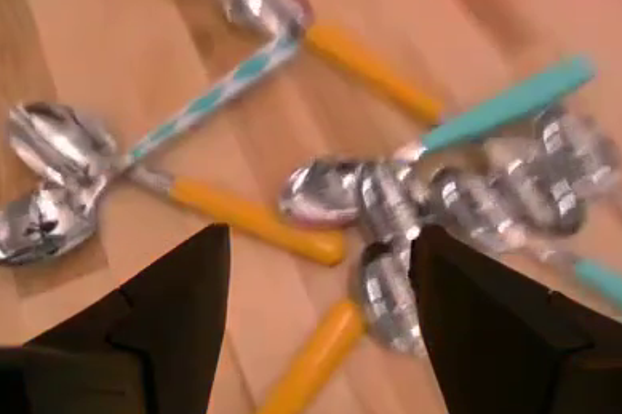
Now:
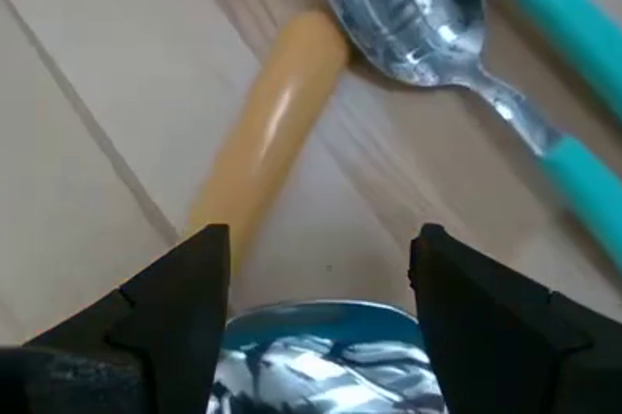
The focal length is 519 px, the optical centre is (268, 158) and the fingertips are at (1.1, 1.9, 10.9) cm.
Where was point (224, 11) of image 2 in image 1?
[305, 288]
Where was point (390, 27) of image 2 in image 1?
[390, 322]
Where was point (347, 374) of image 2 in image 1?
out of view
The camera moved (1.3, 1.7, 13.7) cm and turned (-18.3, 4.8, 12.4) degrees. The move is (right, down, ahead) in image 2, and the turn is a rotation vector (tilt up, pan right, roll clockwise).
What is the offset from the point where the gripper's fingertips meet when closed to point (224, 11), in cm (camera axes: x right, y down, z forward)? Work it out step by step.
Match in image 1: (305, 288)
Lens distortion: small
Corrected for the turn = (305, 288) rotated by (18.3, -4.8, -12.4) degrees = (270, 115)
Shift in y = 115 - 11 = 104 px
Pixels from centre = 115 - 158 = -43 px
Depth = (focal length × move down - pixels from centre × move ahead) / shift = (519 × 1.7 - (-43) × 13.7) / 104 = (882.3 - (-589.1)) / 104 = 1471.4 / 104 = 14.1 cm
Right of the camera = (x - centre x) × depth / focal length = (224 - 268) × 14.1 / 519 = -1.2 cm
Down from the camera = (y - centre y) × depth / focal length = (11 - 158) × 14.1 / 519 = -4.0 cm
Offset = (right, down, depth) - fingertips = (-1.2, -4.0, 14.1) - (1.1, 1.9, 10.9) = (-2.3, -5.9, 3.2) cm
Would closing now pinch that exact spot? no
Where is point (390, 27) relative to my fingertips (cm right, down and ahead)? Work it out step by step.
Match in image 1: (390, 322)
Lens distortion: small
Corrected for the turn = (390, 322) rotated by (18.3, -4.8, -12.4) degrees = (354, 128)
Shift in y = 128 - 27 = 101 px
Pixels from centre = 128 - 158 = -30 px
Depth = (focal length × move down - pixels from centre × move ahead) / shift = (519 × 1.7 - (-30) × 13.7) / 101 = (882.3 - (-411)) / 101 = 1293.3 / 101 = 12.8 cm
Right of the camera = (x - centre x) × depth / focal length = (390 - 268) × 12.8 / 519 = 3.0 cm
Down from the camera = (y - centre y) × depth / focal length = (27 - 158) × 12.8 / 519 = -3.2 cm
Offset = (right, down, depth) - fingertips = (3.0, -3.2, 12.8) - (1.1, 1.9, 10.9) = (1.9, -5.1, 1.9) cm
Would closing now pinch that exact spot? no
